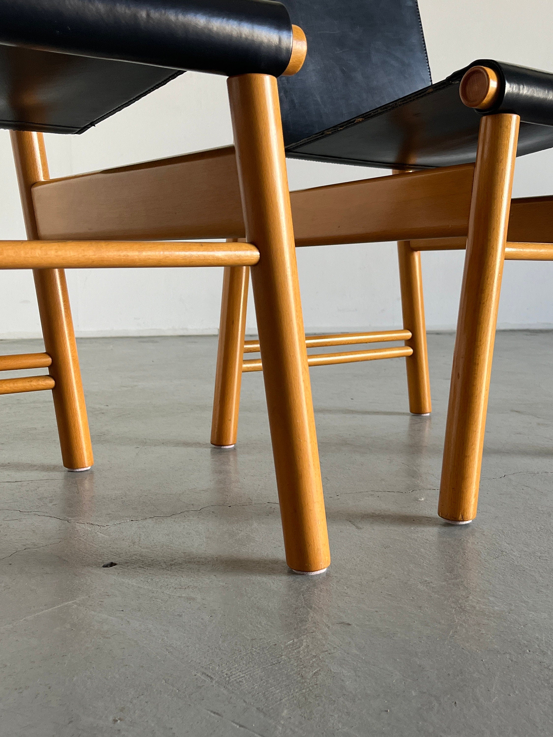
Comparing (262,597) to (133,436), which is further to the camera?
(133,436)

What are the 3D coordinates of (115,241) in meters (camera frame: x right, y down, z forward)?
(-0.13, -0.10, 0.55)

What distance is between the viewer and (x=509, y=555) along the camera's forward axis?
2.15ft

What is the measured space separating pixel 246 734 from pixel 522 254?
0.60 metres

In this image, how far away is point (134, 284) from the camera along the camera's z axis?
3.17m

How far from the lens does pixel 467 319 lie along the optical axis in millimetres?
729

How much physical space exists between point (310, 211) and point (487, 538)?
49cm

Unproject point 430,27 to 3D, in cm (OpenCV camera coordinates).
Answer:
(75, -165, 323)

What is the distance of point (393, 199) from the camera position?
2.70ft

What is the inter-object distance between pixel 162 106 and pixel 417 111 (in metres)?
2.56

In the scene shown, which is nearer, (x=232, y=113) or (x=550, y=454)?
(x=232, y=113)

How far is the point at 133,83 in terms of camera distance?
723mm

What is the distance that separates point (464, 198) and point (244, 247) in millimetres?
323

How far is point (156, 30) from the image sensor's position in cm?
50

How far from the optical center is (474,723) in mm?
401

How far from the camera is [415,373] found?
136 centimetres

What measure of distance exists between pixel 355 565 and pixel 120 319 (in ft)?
8.90

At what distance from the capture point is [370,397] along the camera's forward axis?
1.55 meters

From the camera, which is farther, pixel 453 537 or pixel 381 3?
pixel 381 3

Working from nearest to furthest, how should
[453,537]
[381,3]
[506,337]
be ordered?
[453,537] → [381,3] → [506,337]

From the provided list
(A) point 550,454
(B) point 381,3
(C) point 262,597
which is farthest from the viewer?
(B) point 381,3

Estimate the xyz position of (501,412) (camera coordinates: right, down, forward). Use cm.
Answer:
(45, 9, 135)

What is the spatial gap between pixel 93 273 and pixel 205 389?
165 centimetres
